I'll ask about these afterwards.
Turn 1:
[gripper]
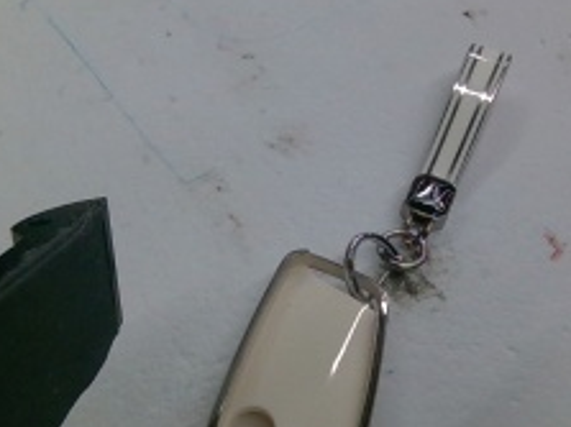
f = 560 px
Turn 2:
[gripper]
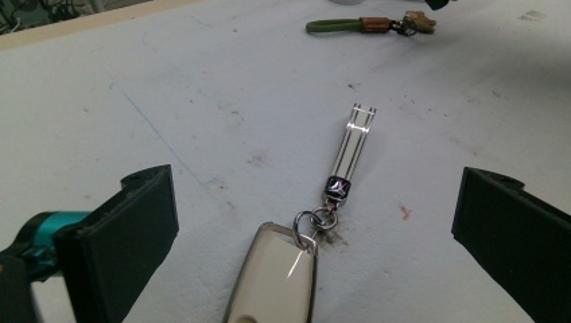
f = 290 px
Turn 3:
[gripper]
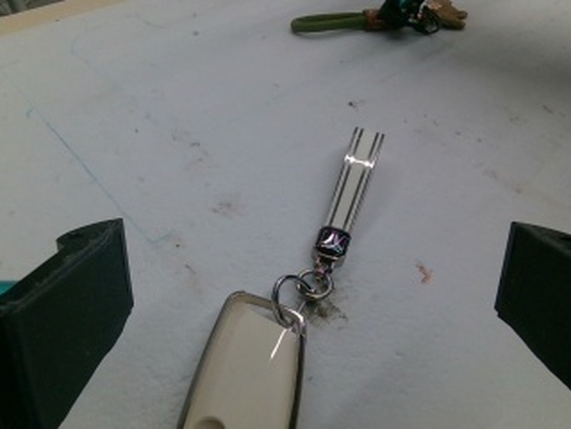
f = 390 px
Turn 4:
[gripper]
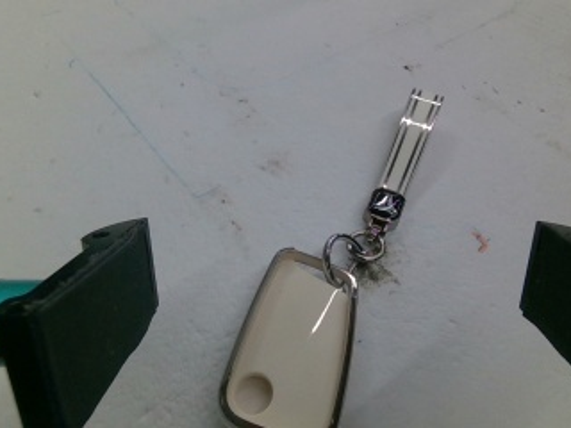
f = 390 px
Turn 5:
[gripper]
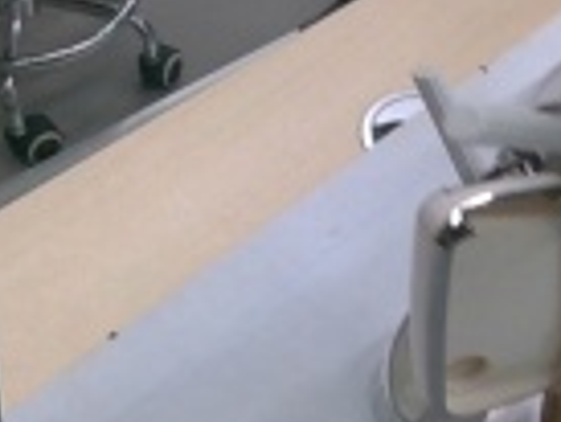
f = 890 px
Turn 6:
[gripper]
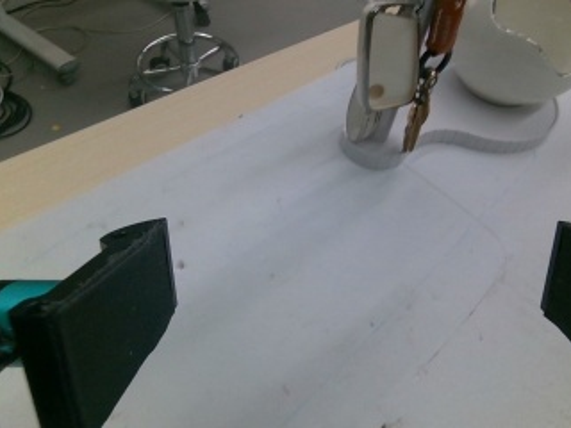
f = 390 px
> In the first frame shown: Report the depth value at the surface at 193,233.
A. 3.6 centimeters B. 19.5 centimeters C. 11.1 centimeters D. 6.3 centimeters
B. 19.5 centimeters
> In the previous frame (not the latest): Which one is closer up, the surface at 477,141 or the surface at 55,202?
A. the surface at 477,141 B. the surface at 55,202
A. the surface at 477,141
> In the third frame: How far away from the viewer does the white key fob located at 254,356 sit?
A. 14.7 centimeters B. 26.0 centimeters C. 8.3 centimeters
A. 14.7 centimeters
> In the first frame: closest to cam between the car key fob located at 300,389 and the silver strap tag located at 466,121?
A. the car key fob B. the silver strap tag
A. the car key fob
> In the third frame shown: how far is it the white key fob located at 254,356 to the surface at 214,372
1.6 centimeters
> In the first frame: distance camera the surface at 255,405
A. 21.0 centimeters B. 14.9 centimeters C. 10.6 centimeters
B. 14.9 centimeters
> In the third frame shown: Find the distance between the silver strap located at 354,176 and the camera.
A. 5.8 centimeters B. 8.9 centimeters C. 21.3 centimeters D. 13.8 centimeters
C. 21.3 centimeters
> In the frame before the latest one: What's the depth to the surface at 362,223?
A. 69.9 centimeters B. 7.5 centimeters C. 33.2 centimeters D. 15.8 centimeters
C. 33.2 centimeters
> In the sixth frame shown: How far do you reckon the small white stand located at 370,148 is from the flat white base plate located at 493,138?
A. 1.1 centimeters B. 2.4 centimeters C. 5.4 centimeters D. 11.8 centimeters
D. 11.8 centimeters
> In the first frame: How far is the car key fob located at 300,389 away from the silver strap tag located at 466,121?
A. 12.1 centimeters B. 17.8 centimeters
A. 12.1 centimeters
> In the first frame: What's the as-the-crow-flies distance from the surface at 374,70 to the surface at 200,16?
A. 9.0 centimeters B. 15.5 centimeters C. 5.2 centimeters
A. 9.0 centimeters
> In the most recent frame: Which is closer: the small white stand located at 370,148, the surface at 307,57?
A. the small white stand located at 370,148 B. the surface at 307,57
A. the small white stand located at 370,148
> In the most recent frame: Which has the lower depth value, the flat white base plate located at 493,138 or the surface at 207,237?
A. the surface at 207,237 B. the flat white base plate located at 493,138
A. the surface at 207,237
